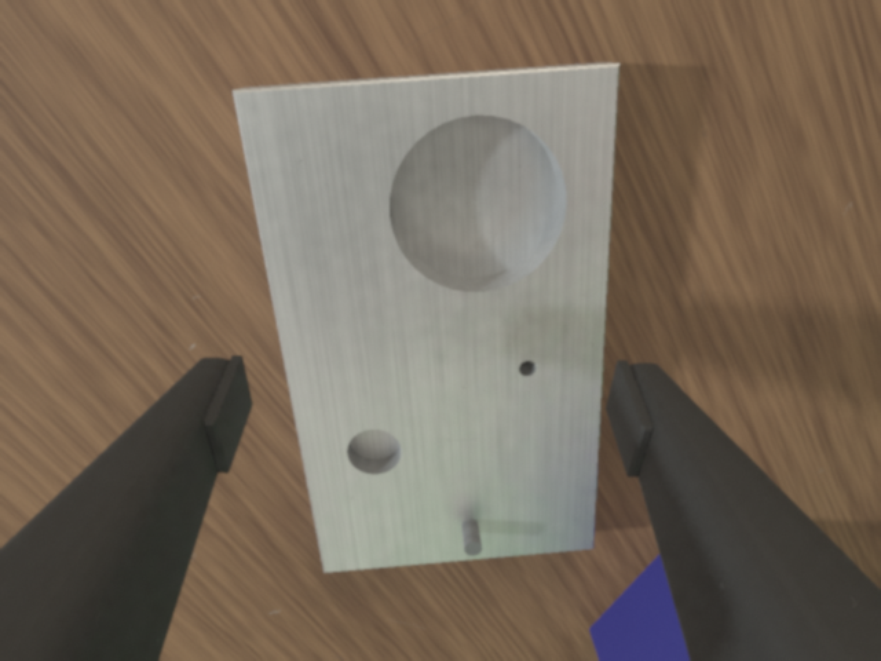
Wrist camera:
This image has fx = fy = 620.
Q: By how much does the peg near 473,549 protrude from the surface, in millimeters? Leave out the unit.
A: 9
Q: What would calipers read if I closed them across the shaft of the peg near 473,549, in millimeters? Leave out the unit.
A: 5
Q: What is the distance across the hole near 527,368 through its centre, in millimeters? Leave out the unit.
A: 4
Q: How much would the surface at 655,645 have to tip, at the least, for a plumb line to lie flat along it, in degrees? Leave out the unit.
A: 0
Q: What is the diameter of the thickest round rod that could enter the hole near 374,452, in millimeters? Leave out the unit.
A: 14
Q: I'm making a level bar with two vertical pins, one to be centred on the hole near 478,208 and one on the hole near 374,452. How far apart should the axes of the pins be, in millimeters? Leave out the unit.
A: 68
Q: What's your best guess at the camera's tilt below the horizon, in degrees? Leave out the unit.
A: 65
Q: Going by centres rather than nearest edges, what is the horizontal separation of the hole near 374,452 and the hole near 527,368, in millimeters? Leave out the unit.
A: 45
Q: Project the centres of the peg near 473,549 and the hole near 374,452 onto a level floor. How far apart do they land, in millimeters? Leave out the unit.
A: 36
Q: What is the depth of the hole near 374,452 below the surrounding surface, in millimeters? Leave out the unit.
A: 7
